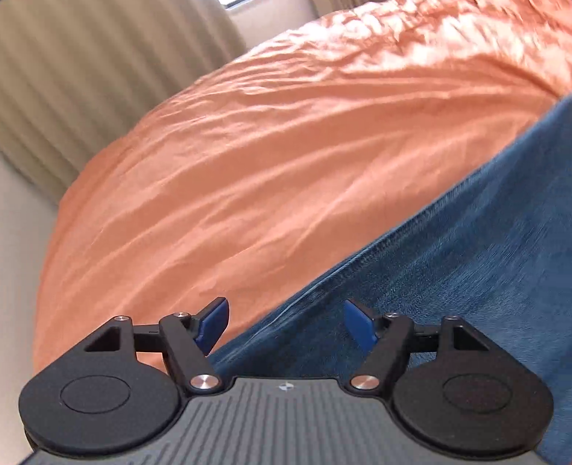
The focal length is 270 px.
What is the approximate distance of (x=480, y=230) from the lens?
20.5 centimetres

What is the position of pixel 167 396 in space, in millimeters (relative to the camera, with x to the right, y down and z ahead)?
(-28, 39, 52)

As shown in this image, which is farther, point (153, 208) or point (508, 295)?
point (153, 208)

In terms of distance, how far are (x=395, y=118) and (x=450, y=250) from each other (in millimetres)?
219

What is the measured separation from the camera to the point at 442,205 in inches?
8.60

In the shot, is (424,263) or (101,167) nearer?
(424,263)

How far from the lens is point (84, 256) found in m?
0.407

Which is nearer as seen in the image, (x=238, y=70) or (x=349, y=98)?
(x=349, y=98)

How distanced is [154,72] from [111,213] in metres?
1.099

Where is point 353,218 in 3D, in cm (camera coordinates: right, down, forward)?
(6.9, -1.4, 27.1)

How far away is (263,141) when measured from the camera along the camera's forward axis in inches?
15.39

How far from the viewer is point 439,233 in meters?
0.210

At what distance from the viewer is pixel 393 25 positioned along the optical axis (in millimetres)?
556

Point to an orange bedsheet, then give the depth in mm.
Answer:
(248, 158), 382 mm

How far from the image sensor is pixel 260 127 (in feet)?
1.350

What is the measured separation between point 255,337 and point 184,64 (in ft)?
4.800

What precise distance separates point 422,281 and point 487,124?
0.854 feet

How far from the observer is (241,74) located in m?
0.640
